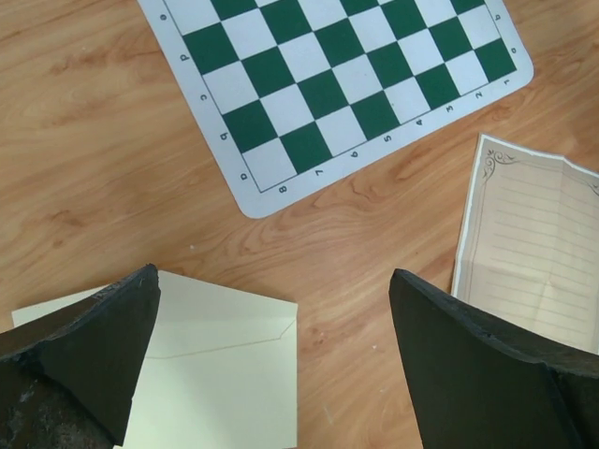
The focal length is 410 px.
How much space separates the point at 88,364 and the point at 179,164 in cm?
26.0

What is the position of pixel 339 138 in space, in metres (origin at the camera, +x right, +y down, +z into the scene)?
(0.035, -0.077, 0.369)

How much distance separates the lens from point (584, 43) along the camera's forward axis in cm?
45.1

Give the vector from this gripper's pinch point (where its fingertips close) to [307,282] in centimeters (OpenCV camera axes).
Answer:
(1.6, 3.1, 20.6)

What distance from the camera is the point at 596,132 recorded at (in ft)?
1.470

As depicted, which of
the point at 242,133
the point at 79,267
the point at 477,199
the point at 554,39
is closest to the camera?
the point at 79,267

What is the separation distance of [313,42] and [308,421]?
336mm

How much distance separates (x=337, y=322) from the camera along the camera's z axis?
0.359 metres

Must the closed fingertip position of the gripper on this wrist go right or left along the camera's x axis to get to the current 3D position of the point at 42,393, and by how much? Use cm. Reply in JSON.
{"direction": "left", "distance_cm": 3.9}

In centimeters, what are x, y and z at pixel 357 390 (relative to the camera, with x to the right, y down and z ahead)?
(5.1, 14.8, 36.0)

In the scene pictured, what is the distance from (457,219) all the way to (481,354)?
1.089ft

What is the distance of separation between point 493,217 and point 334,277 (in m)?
0.174

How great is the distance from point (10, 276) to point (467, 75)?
0.443 meters

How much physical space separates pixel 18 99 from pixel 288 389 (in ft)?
1.053

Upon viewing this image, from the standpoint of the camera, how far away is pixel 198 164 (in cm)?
33.6

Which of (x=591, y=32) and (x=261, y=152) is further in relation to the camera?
(x=591, y=32)

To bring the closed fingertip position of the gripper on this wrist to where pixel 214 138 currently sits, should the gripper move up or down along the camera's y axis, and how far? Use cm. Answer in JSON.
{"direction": "up", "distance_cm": 9.1}

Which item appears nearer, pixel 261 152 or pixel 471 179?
pixel 261 152

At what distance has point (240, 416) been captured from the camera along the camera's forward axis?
0.332m

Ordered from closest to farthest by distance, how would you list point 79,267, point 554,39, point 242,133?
point 79,267 → point 242,133 → point 554,39

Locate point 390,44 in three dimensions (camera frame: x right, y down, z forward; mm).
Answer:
(86, -170, 388)

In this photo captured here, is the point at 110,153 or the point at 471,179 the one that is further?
the point at 471,179

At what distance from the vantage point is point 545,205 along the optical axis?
422 mm

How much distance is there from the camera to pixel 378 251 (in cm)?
37.3

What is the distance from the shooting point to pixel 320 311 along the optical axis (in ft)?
1.168

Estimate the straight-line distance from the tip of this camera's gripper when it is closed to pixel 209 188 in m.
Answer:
0.205

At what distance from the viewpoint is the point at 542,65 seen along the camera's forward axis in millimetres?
435
